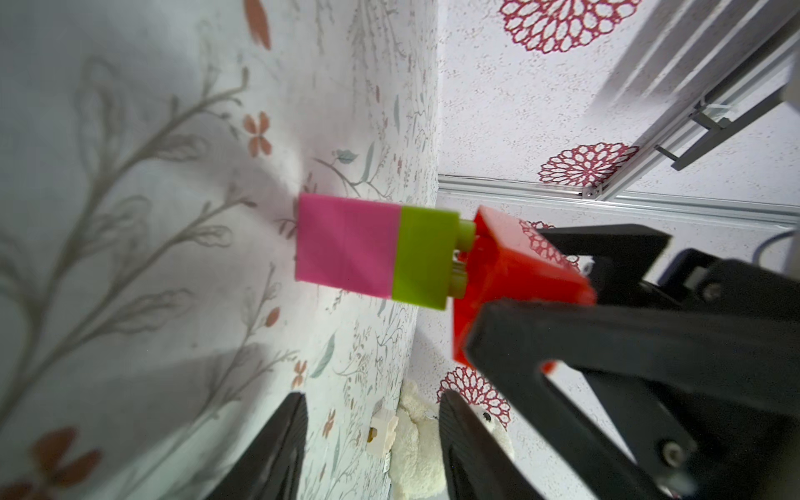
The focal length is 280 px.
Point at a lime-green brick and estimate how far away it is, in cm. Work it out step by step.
Position in the image: (429, 228)
Opposite edges: (418, 305), (431, 208)
Size in the image = √((431 - 418)² + (305 - 208)²) = 98 px
Real size ≈ 2.9 cm
Distance from the camera = focal length · real size / size in the image = 280 · 2.9 / 98 = 8.3 cm
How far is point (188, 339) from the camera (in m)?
0.062
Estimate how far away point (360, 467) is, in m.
0.279
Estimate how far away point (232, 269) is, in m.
0.072
